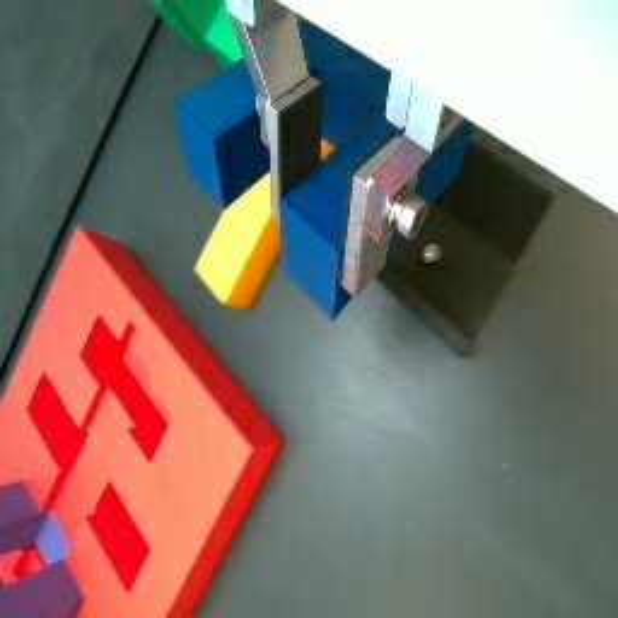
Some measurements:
### the depth at point x=599, y=590?
Approximately 8.7 in.

### Depth reading at point x=51, y=409?
Around 14.2 in.

### Check which of point x=517, y=346 and point x=68, y=406 is farther from the camera.
The more distant is point x=68, y=406.

